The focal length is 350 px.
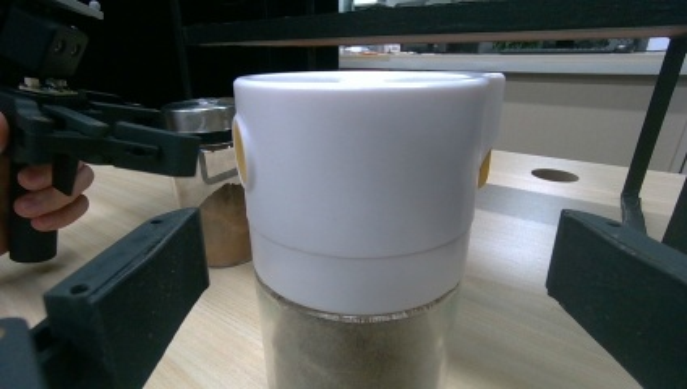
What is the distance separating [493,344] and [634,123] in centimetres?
159.6

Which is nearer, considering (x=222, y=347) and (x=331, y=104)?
(x=331, y=104)

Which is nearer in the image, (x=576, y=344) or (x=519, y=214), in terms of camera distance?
(x=576, y=344)

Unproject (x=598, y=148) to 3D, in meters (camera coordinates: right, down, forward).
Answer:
(1.050, -0.194, 1.429)

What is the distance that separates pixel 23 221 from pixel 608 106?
5.675 ft

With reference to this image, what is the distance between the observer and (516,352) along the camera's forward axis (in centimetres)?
18.0

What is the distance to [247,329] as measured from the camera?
19.4 cm

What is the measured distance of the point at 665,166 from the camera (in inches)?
52.12

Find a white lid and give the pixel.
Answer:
[362,180]

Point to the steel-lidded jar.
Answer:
(201, 195)

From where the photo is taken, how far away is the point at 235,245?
0.244m

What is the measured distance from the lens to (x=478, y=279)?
0.236 m

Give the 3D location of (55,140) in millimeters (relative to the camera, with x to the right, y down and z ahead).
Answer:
(-152, -29, 185)

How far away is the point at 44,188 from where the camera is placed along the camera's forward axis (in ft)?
0.723

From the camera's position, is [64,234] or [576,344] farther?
[64,234]

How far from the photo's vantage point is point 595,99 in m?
1.380

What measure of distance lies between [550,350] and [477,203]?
184 mm

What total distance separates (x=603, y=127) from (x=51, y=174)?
1722 mm

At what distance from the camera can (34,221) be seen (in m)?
0.224
